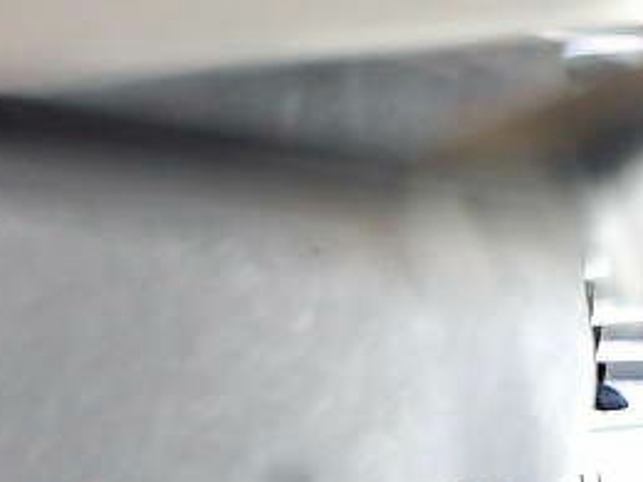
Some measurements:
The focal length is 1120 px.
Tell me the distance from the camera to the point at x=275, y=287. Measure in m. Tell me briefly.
It's about 0.414 meters away.
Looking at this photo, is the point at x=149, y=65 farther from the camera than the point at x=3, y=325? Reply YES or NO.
NO.
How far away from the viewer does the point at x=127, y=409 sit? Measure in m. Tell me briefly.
Its depth is about 0.339 meters.
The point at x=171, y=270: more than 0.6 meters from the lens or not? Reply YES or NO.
NO.
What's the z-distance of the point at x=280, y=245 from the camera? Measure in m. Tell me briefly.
Depth: 0.418 meters.
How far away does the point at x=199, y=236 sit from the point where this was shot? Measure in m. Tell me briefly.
0.374 meters.
